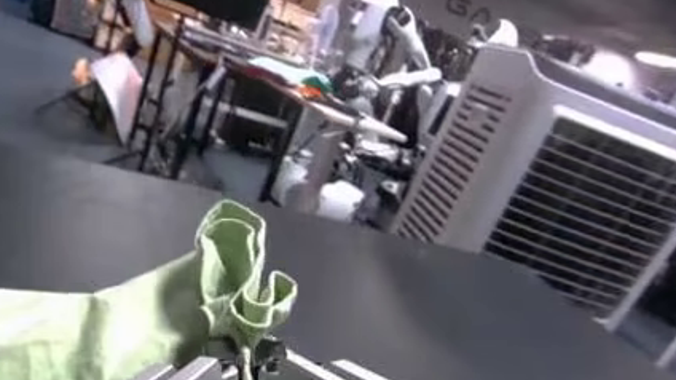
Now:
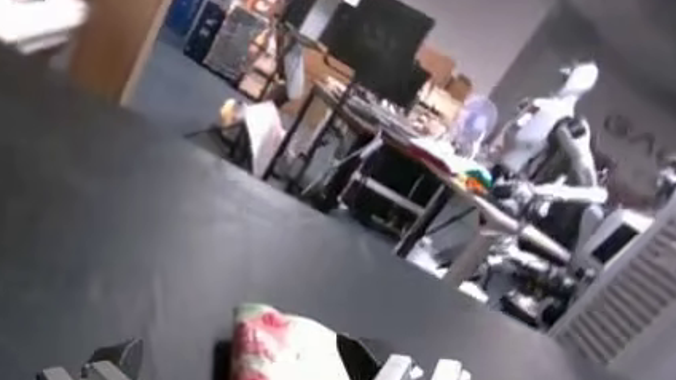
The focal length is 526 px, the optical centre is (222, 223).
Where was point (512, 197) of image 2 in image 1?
[361, 94]
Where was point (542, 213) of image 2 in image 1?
[395, 101]
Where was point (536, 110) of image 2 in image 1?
[366, 7]
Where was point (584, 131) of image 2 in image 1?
[409, 18]
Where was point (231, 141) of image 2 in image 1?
[90, 102]
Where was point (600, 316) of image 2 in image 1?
[433, 185]
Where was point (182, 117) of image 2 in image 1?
[35, 89]
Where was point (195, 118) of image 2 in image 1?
[50, 87]
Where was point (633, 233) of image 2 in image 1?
[451, 104]
